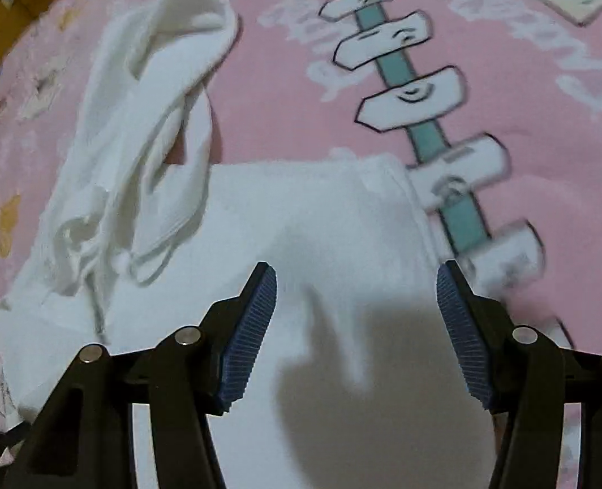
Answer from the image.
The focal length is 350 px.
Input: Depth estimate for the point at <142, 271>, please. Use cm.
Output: 25.2 cm
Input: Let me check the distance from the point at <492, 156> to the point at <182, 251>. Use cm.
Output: 21.5 cm
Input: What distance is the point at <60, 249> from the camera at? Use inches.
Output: 12.3 in
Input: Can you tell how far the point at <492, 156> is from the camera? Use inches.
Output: 6.9 in
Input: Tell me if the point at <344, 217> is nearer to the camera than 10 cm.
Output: No
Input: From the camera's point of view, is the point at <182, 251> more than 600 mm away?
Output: No
